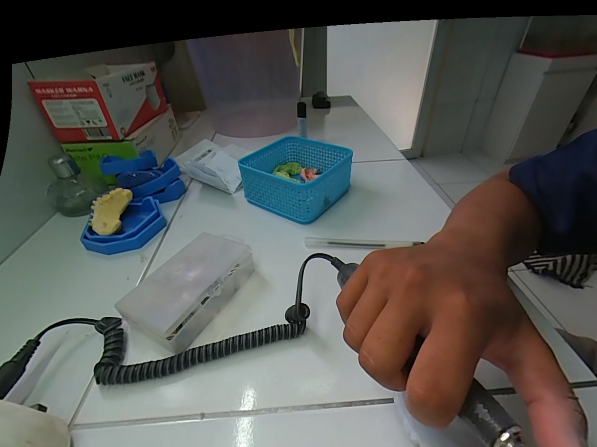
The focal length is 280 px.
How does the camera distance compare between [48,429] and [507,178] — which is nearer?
[48,429]

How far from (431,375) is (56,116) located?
0.549 m

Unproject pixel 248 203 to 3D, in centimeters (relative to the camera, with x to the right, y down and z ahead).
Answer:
(-7.6, -3.0, 42.8)

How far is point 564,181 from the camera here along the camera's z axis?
0.873 feet

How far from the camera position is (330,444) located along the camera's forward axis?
0.194 meters

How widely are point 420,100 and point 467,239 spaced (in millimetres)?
2364

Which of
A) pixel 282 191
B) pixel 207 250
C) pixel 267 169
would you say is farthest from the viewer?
pixel 267 169

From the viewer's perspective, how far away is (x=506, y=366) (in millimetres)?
144

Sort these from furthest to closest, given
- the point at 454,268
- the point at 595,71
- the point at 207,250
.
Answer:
the point at 595,71, the point at 207,250, the point at 454,268

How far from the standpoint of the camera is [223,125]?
32.30 inches

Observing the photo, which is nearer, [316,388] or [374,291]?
[374,291]

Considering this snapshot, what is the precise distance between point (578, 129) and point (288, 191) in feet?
8.818

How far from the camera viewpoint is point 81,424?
0.683ft

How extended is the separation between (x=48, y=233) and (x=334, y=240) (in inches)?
23.01

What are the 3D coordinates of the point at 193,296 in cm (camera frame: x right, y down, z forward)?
(-9.5, 6.6, 25.5)

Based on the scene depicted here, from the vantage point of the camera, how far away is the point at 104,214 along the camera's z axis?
375 millimetres

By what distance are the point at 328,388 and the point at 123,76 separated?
518mm

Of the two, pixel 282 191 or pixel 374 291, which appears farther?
pixel 282 191

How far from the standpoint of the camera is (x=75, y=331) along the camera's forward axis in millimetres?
267

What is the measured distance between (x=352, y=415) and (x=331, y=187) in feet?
0.893

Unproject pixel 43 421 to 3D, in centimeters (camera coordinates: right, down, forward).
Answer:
(-16.7, 13.0, 18.4)

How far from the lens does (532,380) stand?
0.131 m

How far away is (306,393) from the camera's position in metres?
0.218
